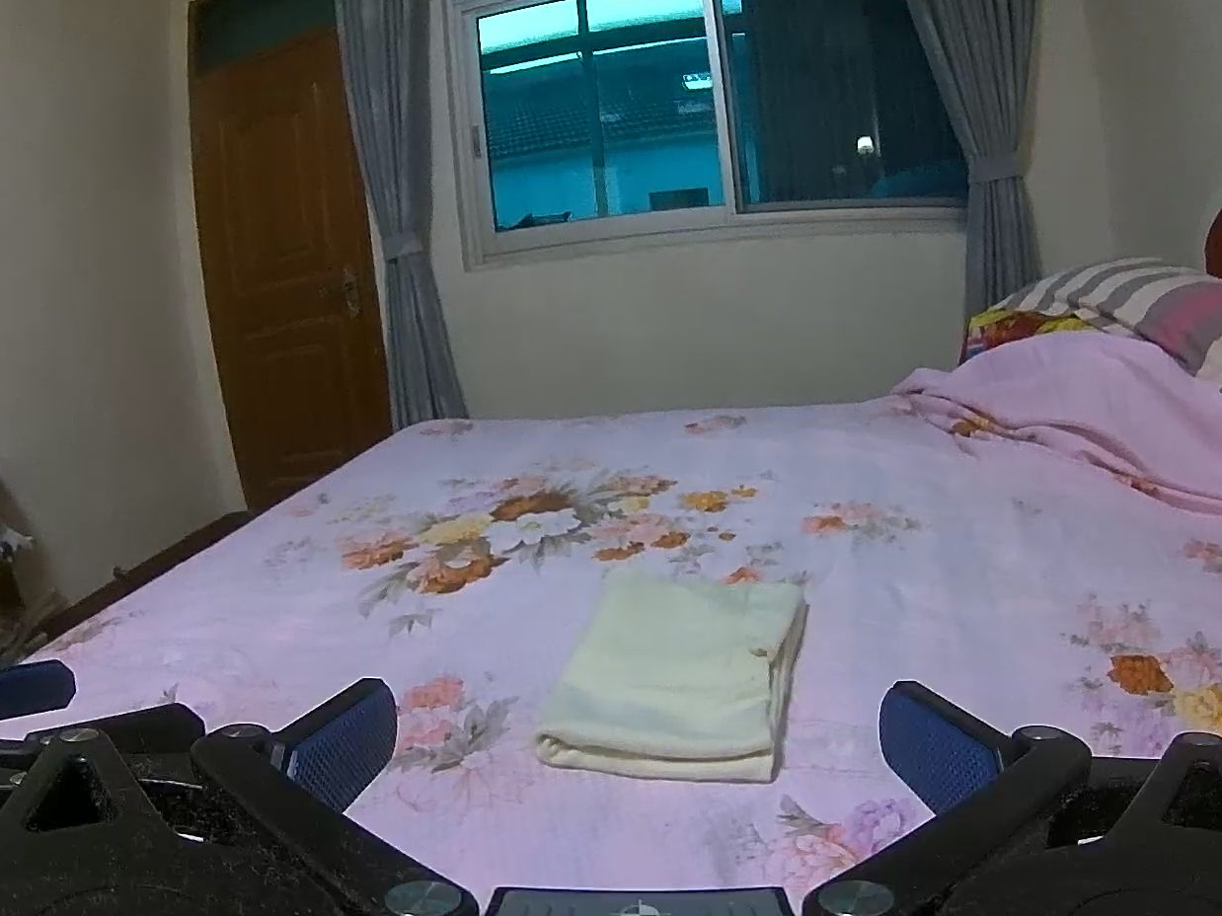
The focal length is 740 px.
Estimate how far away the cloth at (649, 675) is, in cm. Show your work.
Actual size ≈ 18.5 cm
Edge pixels: (566, 669), (790, 686)
Size in pixels = √((790 - 566)² + (686 - 669)²) = 225 px
Depth = focal length × actual size / size in pixels = 740 × 18.5 / 225 = 60.8 cm
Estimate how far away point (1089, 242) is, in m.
1.809
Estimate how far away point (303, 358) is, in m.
2.407
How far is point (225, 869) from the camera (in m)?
0.053
